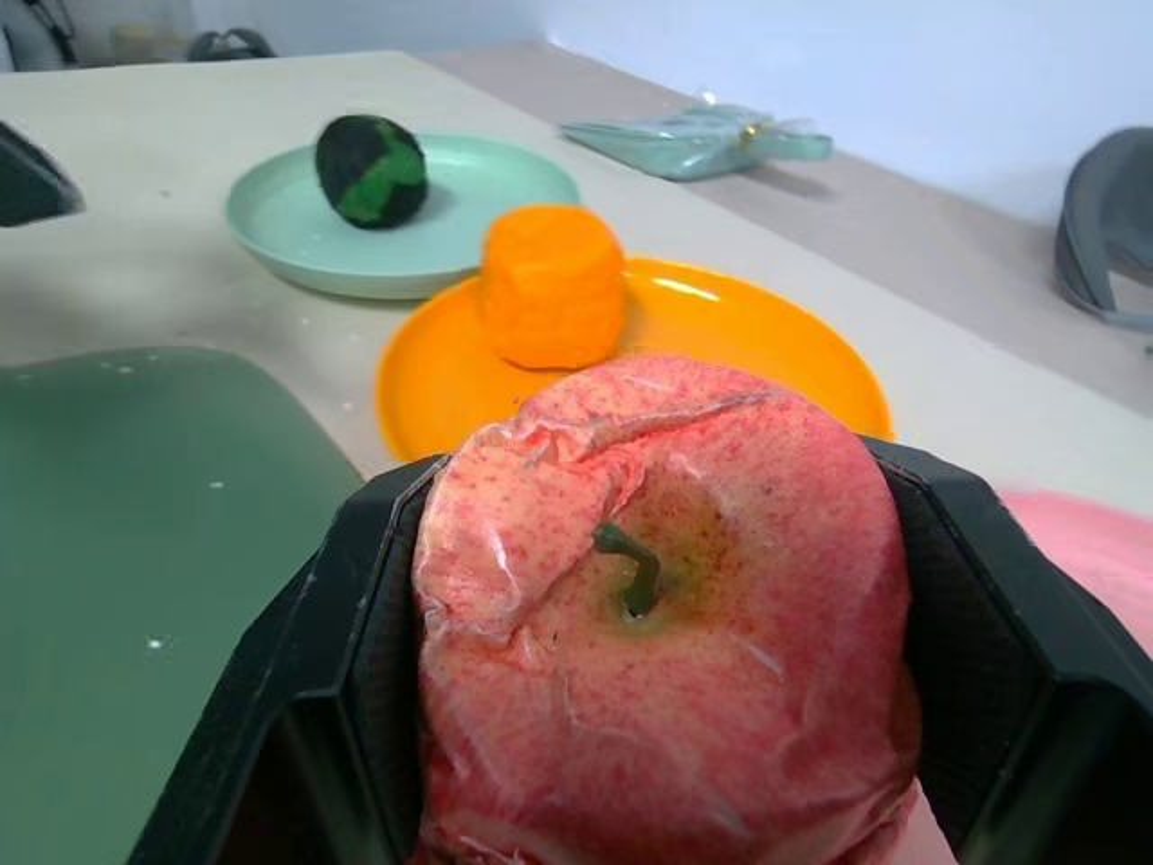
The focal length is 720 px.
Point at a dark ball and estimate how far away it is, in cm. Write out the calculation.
Position in the image: (370, 161)
Edge pixels: (372, 116), (372, 227)
Size in the image = 227 - 116 = 111 px
Actual size ~ 5.9 cm
Depth = focal length * actual size / size in the image = 720 * 5.9 / 111 = 38.3 cm
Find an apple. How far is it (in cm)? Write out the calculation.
Position in the image: (662, 586)
Edge pixels: (420, 610), (905, 610)
Size in the image = 905 - 420 = 485 px
Actual size ~ 4.6 cm
Depth = focal length * actual size / size in the image = 720 * 4.6 / 485 = 6.8 cm
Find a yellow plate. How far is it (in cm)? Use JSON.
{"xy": [442, 382], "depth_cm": 28.8}
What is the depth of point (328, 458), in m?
0.253
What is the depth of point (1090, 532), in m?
0.235
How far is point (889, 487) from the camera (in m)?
0.078
